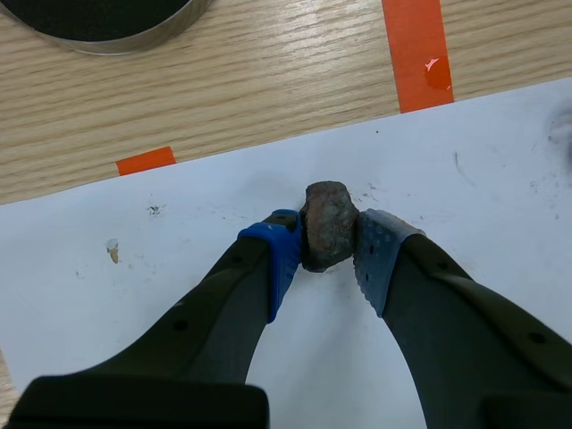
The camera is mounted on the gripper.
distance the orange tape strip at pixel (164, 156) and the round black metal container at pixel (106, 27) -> Just about 4.2 cm.
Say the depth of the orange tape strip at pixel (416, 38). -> I'd estimate 12.3 cm.
